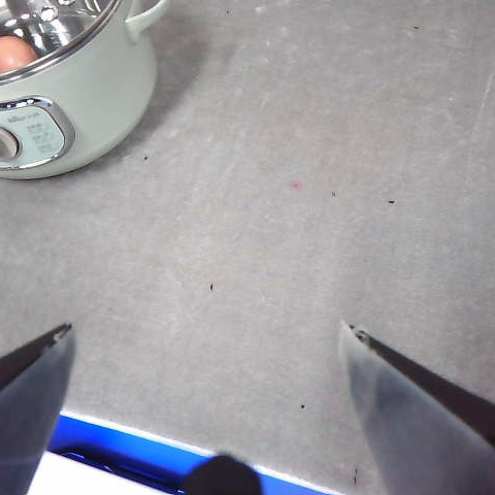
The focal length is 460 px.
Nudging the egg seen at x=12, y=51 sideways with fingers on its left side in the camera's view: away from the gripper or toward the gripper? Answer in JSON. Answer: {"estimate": "toward the gripper"}
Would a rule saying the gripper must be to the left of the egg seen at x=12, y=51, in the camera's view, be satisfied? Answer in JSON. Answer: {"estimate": "no"}
